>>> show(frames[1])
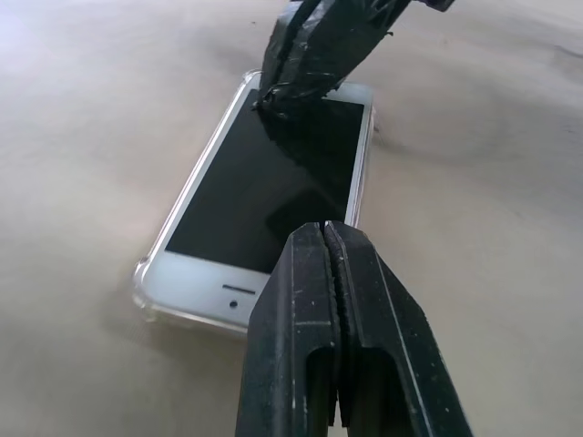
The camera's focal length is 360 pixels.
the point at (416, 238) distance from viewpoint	0.123 m
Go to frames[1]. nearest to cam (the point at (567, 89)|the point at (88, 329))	The point at (88, 329)
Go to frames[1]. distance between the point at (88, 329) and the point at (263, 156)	0.077 m
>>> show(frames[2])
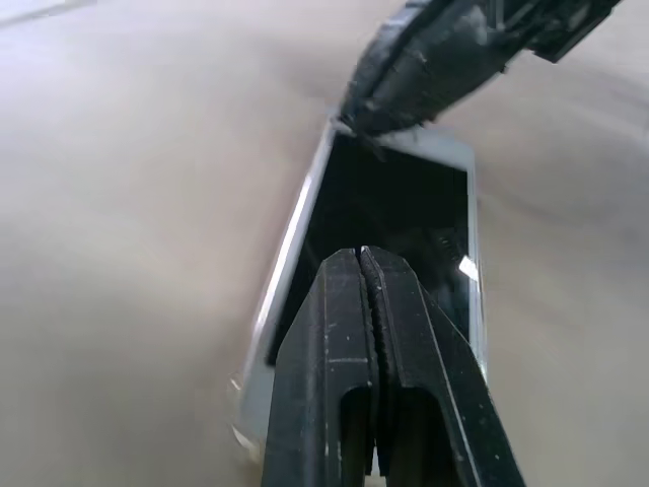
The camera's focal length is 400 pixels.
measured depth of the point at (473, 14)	0.112 m
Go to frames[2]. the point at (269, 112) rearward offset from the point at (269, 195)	0.028 m
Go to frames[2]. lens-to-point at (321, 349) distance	0.062 m
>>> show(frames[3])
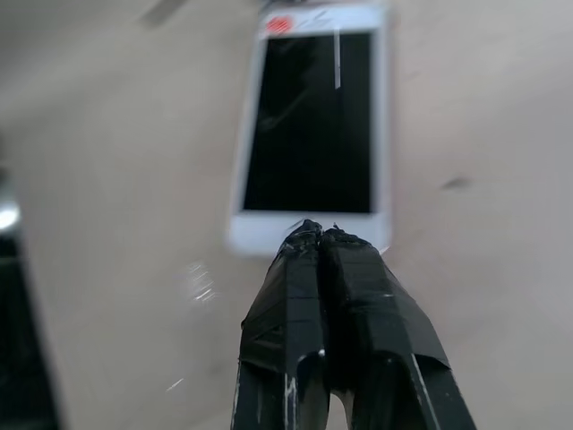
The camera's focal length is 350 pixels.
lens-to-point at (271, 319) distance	0.062 m
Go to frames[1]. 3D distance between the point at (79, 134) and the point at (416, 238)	0.129 m
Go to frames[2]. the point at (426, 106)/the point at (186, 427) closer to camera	The point at (186, 427)
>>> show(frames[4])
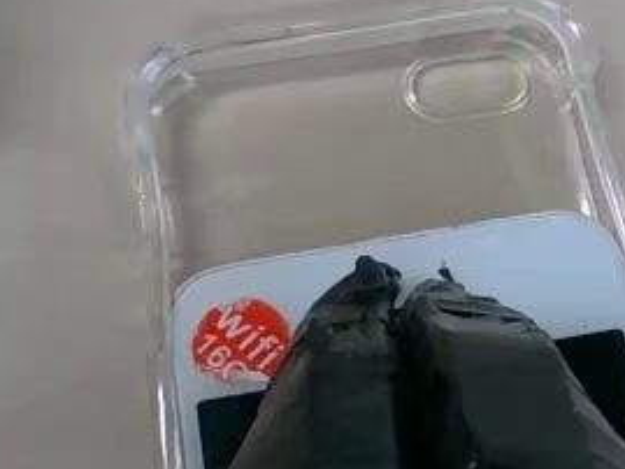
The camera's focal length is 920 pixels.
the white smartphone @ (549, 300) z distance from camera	0.104 m
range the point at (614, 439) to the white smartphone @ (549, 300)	0.037 m
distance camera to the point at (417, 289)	0.099 m
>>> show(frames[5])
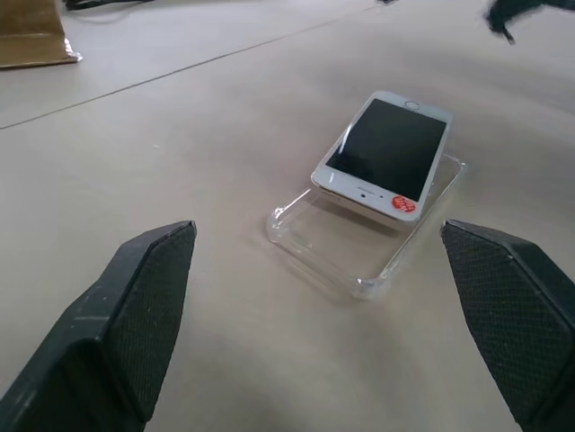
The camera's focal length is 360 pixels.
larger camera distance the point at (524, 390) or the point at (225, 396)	The point at (225, 396)
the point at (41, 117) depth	0.213 m
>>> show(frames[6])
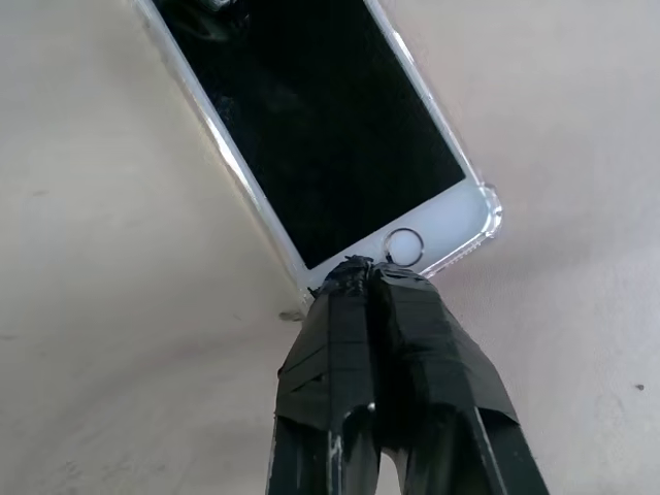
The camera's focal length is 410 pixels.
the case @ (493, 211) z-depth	0.111 m
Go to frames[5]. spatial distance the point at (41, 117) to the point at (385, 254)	0.215 m
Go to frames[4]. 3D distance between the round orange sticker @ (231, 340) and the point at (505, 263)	0.032 m
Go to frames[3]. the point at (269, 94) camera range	0.145 m
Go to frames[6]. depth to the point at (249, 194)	0.101 m
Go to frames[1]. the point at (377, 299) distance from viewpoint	0.063 m
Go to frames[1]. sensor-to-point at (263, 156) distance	0.131 m
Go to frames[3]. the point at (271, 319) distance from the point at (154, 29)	0.165 m
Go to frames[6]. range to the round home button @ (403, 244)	0.106 m
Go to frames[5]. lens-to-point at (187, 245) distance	0.095 m
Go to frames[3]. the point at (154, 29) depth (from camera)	0.170 m
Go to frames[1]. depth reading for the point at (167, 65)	0.166 m
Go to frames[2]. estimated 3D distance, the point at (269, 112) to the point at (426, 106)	0.071 m
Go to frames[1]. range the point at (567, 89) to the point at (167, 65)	0.211 m
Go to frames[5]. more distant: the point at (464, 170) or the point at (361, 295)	The point at (464, 170)
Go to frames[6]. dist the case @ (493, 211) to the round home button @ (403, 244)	0.027 m
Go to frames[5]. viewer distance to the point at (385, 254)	0.159 m
